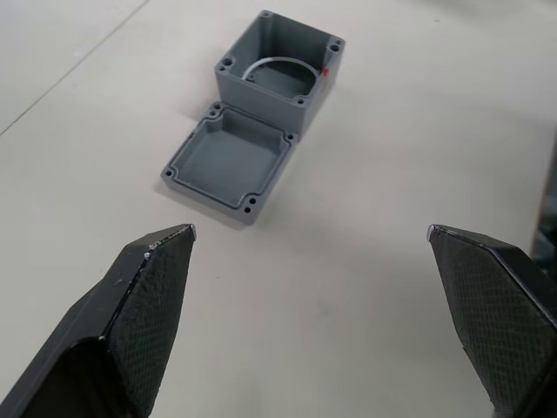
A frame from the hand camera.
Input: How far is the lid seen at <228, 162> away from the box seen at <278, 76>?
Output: 9.2 centimetres
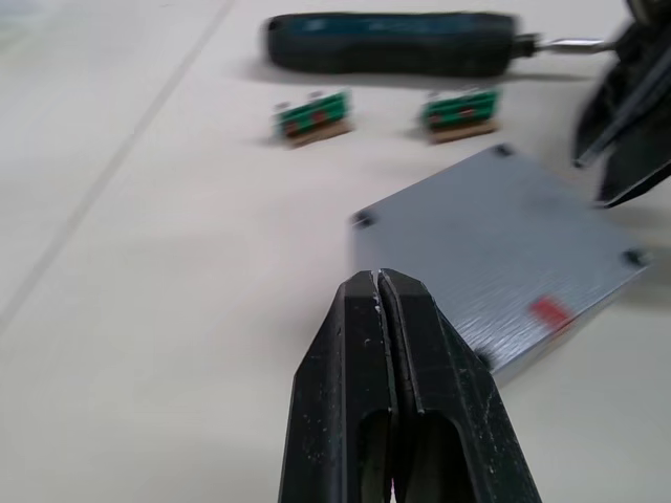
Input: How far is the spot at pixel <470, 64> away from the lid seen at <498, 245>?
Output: 17.6 centimetres
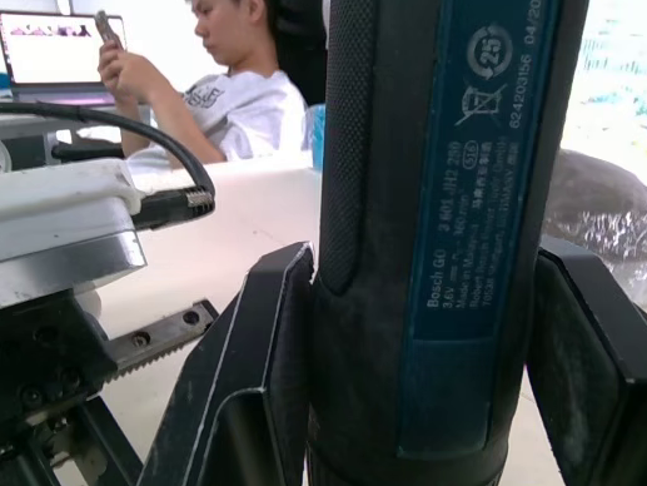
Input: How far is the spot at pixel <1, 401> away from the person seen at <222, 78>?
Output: 93.7 centimetres
